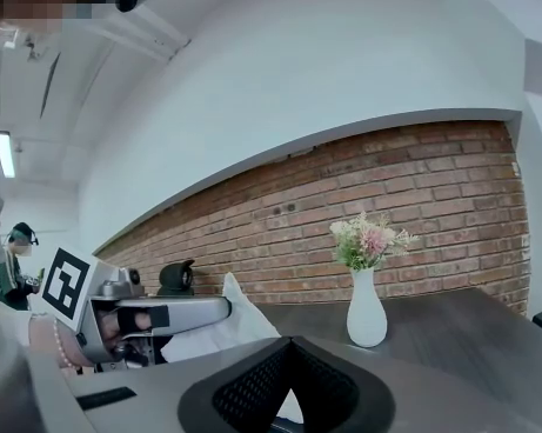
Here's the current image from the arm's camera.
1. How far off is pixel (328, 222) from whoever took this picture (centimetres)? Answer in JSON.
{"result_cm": 71.5}
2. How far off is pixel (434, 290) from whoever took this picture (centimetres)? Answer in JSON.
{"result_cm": 48.0}
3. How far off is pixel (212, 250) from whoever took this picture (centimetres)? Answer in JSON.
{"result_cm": 100.4}
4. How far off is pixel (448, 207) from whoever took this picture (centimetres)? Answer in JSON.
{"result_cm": 49.2}
